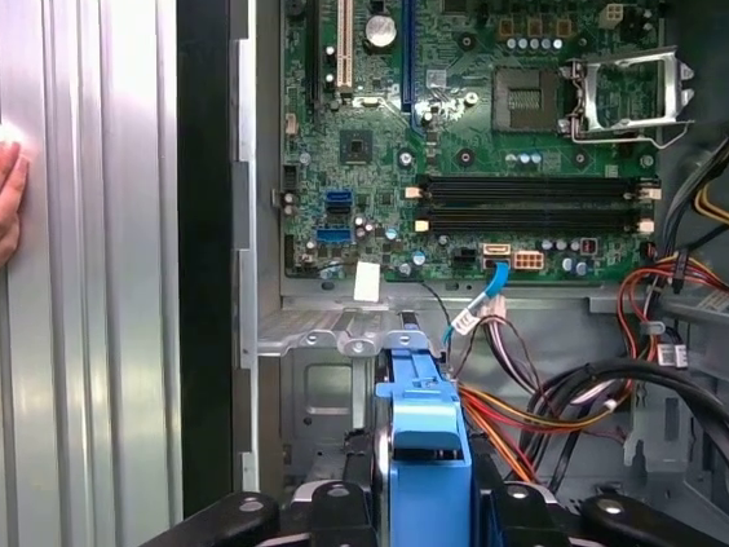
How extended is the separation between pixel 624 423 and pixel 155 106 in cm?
39.7

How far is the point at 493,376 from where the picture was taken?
0.350 m

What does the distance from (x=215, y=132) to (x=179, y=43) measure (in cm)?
3.3

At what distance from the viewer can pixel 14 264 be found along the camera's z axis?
0.370m

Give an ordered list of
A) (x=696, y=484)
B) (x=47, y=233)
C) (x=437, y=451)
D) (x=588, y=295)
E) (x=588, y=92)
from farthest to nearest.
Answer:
1. (x=47, y=233)
2. (x=588, y=295)
3. (x=588, y=92)
4. (x=696, y=484)
5. (x=437, y=451)

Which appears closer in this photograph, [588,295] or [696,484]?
[696,484]

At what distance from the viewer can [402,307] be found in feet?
1.127

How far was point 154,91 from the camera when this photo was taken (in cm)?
35.8

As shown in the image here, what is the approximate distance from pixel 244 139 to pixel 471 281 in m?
0.201

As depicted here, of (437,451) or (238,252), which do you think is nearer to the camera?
(437,451)

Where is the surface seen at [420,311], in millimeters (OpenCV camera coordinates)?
(39, 26, 353)

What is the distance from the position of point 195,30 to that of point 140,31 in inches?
8.53

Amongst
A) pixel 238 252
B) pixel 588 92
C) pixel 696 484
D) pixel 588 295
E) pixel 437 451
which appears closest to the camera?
pixel 437 451

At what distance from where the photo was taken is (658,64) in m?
0.312

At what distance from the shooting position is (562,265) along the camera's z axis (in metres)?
0.326

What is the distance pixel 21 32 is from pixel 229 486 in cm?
35.5

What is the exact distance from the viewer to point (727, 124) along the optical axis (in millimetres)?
281

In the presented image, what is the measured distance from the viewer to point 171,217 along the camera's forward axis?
0.363 meters

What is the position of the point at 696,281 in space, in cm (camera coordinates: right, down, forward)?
(19.5, 0.5, 29.1)

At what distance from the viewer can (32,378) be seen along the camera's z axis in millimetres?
373

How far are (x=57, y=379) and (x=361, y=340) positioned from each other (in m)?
0.283

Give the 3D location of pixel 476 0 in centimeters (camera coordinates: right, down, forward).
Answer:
(7.3, -17.8, 32.8)
